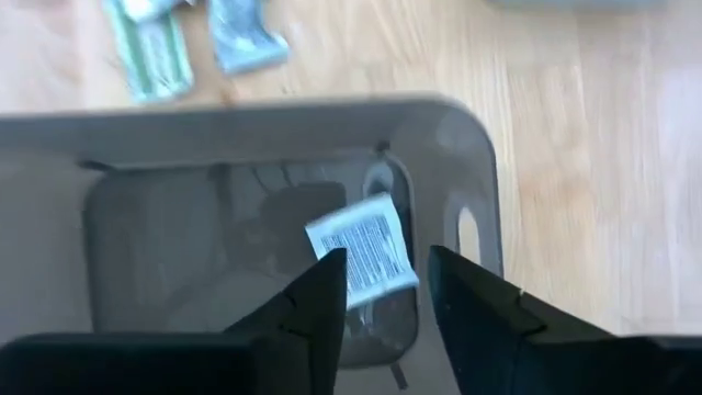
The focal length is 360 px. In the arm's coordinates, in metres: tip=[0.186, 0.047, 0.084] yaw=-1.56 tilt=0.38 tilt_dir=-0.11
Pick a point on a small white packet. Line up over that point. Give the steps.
Small white packet: pixel (362, 228)
Where the gripper would land: (365, 236)
Offset right in the image ≈ -0.002 m
Offset up in the image ≈ 0.004 m
Image right, in the arm's axes = (cos(yaw), sin(yaw)) = (cos(-1.56), sin(-1.56)) = (0.011, -1.000)
Image up, in the arm's axes = (-sin(yaw), cos(yaw)) = (1.000, 0.011)
Move = offset right × image right + offset up × image up = -0.002 × (0.011, -1.000) + 0.004 × (1.000, 0.011) = (0.004, 0.002) m
Target = tip + move = (0.186, 0.047) + (0.004, 0.002) = (0.190, 0.049) m
Length of the move = √(0.004² + 0.002²) = 0.004 m
Lined up already (within 0.02 m)? 0.004 < 0.02, so yes
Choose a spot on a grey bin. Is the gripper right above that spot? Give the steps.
Grey bin: pixel (208, 192)
Where the gripper would land: (365, 236)
Offset right in the image ≈ -0.085 m
Offset up in the image ≈ 0.023 m
Image right, in the arm's axes = (cos(yaw), sin(yaw)) = (cos(-1.56), sin(-1.56)) = (0.011, -1.000)
Image up, in the arm's axes = (-sin(yaw), cos(yaw)) = (1.000, 0.011)
Move = offset right × image right + offset up × image up = -0.085 × (0.011, -1.000) + 0.023 × (1.000, 0.011) = (0.022, 0.085) m
Target = tip + move = (0.186, 0.047) + (0.022, 0.085) = (0.208, 0.132) m
Length of the move = √(0.022² + 0.085²) = 0.088 m
Lined up (within 0.02 m)? 0.088 ≥ 0.02, so no
